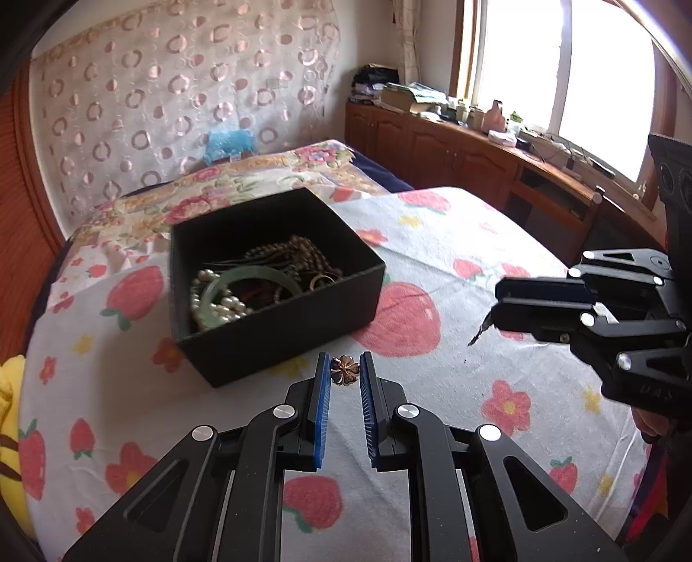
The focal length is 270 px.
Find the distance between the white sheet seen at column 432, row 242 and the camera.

27.7 cm

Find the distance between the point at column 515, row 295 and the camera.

12.3 cm

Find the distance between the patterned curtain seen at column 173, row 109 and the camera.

117.6 cm

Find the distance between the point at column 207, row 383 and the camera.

15.5 cm

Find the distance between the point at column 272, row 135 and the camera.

169.6 cm

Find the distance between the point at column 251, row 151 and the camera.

161.1 cm

